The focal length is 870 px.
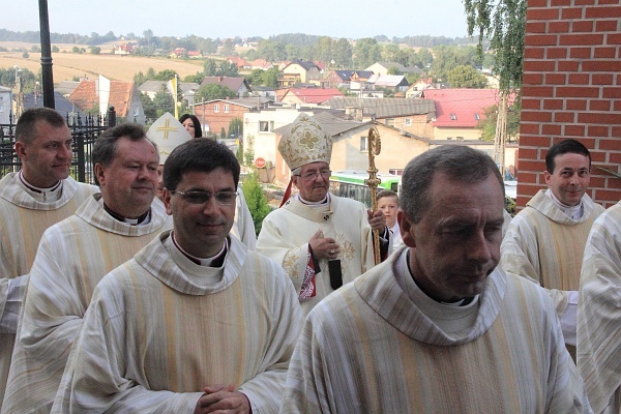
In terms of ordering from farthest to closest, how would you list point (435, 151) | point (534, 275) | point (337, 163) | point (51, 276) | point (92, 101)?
point (92, 101) > point (337, 163) > point (534, 275) > point (51, 276) > point (435, 151)

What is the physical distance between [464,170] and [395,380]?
586mm

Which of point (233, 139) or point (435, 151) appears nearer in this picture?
point (435, 151)

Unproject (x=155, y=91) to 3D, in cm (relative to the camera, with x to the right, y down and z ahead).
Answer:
(-938, -700, 5244)

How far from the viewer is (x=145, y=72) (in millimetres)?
77062

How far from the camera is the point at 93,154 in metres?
4.46

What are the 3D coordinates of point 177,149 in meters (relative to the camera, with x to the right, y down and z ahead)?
(-0.51, -0.22, 3.32)

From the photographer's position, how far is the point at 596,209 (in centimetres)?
545

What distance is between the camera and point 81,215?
4.48 metres

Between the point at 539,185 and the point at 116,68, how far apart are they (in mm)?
77583

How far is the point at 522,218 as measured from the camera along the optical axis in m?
5.31

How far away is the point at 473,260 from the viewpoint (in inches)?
84.6

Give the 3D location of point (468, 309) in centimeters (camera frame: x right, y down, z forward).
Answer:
(43, 28, 234)

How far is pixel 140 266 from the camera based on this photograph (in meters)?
3.29

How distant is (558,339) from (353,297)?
60cm

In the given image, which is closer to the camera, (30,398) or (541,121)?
(30,398)

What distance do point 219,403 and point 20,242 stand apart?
256 cm

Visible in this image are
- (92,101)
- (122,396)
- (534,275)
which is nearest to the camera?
(122,396)

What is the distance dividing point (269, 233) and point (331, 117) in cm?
2010

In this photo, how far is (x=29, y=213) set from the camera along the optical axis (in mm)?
5219

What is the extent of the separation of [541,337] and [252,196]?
13676 millimetres

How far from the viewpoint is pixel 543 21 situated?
577 centimetres

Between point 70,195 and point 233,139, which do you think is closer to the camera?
point 70,195
